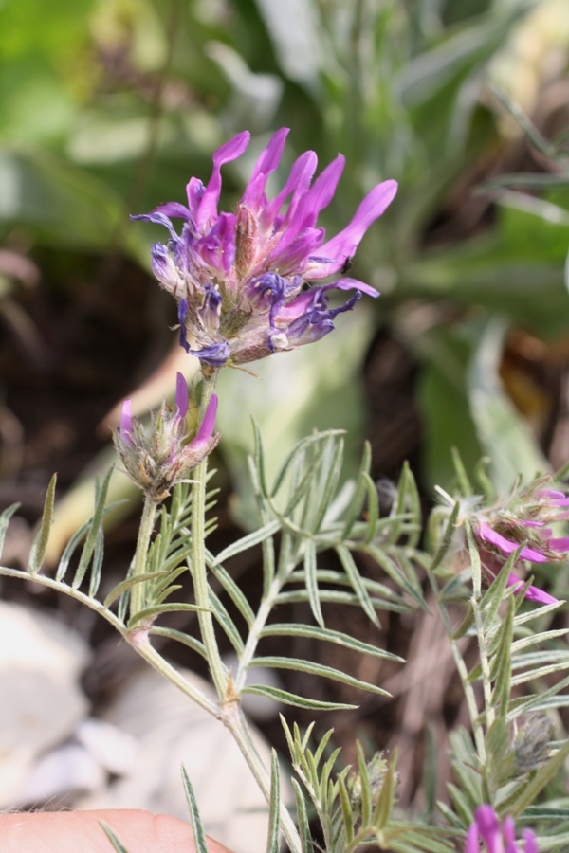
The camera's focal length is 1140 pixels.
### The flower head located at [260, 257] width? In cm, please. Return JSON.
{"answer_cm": 2.7}

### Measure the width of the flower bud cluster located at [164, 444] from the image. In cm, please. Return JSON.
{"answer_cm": 1.0}

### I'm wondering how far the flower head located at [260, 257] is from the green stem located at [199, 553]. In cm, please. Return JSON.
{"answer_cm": 3.4}

